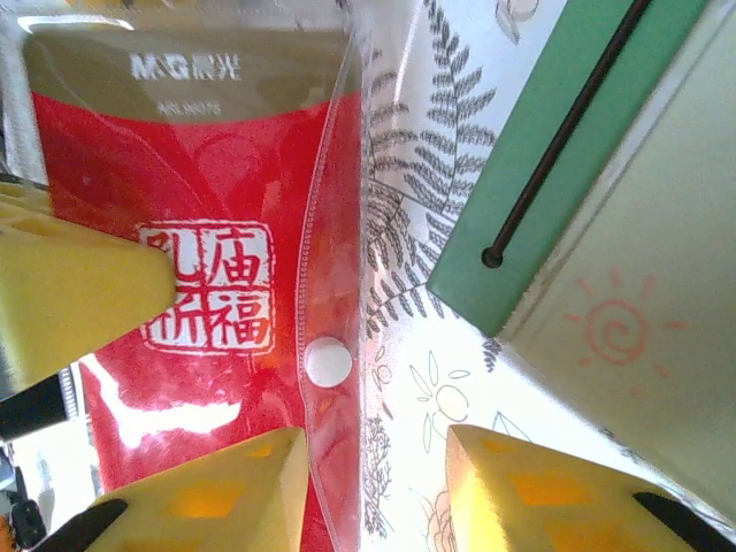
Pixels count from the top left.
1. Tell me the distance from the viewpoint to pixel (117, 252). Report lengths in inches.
Pixel (117, 252) sits about 4.1 in away.
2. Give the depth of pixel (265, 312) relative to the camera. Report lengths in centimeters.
Close to 11.8 cm.
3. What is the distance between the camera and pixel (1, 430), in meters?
0.264 m or so.
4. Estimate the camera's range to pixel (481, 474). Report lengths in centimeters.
That's 7.0 cm.
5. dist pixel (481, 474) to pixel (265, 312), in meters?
Straight line: 0.069 m.
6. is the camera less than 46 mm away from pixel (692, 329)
no
